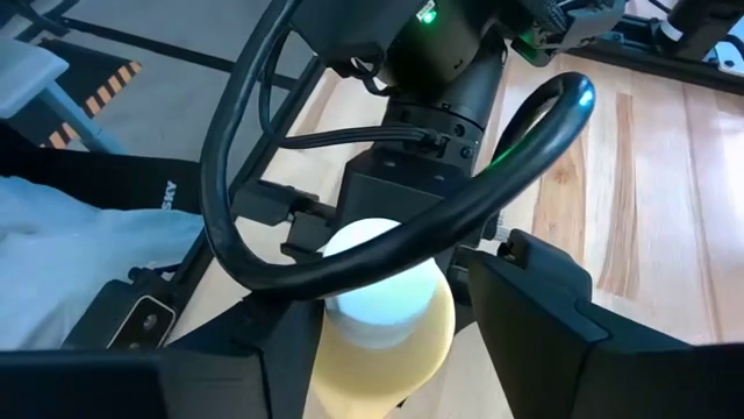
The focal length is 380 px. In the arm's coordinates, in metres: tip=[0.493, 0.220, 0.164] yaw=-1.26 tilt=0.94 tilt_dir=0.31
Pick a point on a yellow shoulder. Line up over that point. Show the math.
Yellow shoulder: pixel (384, 350)
Where the gripper would land: (386, 374)
Offset right in the picture ≈ -0.007 m
Offset up in the picture ≈ -0.022 m, after correcting for the viewing angle (in raw pixels, the point is above the landing spot)
Picture right, in the arm's axes = (cos(yaw), sin(yaw)) = (cos(-1.26), sin(-1.26)) = (0.306, -0.952)
Picture up, in the arm's axes = (-sin(yaw), cos(yaw)) = (0.952, 0.306)
Move = offset right * picture right + offset up * picture up = -0.007 * (0.306, -0.952) + (-0.022) * (0.952, 0.306) = (-0.023, 0.000) m
Target = tip + move = (0.493, 0.220) + (-0.023, 0.000) = (0.470, 0.220) m
Distance to move = sqrt((-0.023)^2 + 0.000^2) = 0.023 m
Lined up before the move (within 0.02 m)? 0.023 >= 0.02, so no
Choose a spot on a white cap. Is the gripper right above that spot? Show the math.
White cap: pixel (386, 307)
Where the gripper would land: (386, 374)
Offset right in the picture ≈ -0.007 m
Offset up in the picture ≈ -0.016 m, after correcting for the viewing angle (in raw pixels, the point is above the landing spot)
Picture right, in the arm's axes = (cos(yaw), sin(yaw)) = (cos(-1.26), sin(-1.26)) = (0.306, -0.952)
Picture up, in the arm's axes = (-sin(yaw), cos(yaw)) = (0.952, 0.306)
Move = offset right * picture right + offset up * picture up = -0.007 * (0.306, -0.952) + (-0.016) * (0.952, 0.306) = (-0.017, 0.002) m
Target = tip + move = (0.493, 0.220) + (-0.017, 0.002) = (0.476, 0.222) m
Distance to move = sqrt((-0.017)^2 + 0.002^2) = 0.017 m
Lined up (within 0.02 m)? 0.017 < 0.02, so yes
